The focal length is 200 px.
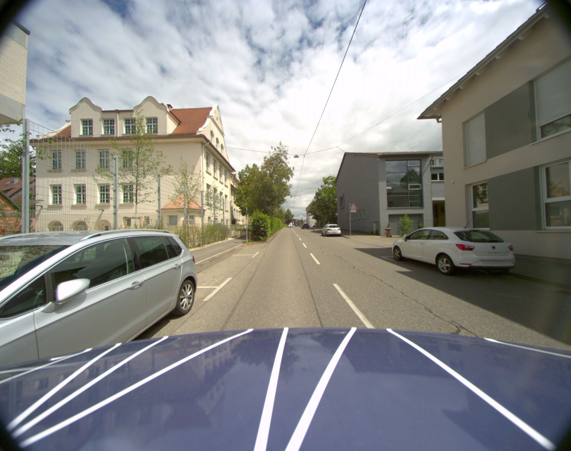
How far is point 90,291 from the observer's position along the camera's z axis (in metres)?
2.55

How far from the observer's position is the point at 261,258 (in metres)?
10.5

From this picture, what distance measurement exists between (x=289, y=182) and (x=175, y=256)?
70.2 feet

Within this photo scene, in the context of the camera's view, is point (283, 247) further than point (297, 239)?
No

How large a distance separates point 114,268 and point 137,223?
7969 mm

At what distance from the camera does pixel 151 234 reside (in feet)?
30.0

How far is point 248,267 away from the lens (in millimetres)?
8542

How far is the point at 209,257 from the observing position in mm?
10507

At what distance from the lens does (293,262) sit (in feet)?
30.6

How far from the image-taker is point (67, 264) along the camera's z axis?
1984 mm

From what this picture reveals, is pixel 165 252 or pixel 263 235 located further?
pixel 263 235

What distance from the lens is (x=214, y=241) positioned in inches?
661

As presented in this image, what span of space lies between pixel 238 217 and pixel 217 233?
36846 millimetres

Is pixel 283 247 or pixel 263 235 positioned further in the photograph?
pixel 263 235

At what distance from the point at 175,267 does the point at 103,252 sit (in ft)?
4.31

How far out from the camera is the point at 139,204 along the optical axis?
363 inches

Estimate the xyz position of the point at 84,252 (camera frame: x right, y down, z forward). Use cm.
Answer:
(-225, 28, 223)

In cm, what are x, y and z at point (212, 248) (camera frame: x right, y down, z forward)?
(-524, 147, 1406)

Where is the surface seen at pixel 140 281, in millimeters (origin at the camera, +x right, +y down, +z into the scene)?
(-1974, 723, 2706)

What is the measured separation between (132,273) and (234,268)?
171 inches

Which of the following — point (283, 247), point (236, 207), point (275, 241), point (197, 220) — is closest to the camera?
point (283, 247)

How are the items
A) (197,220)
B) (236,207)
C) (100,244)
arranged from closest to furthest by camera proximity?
1. (100,244)
2. (197,220)
3. (236,207)

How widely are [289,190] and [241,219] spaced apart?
34.9 m
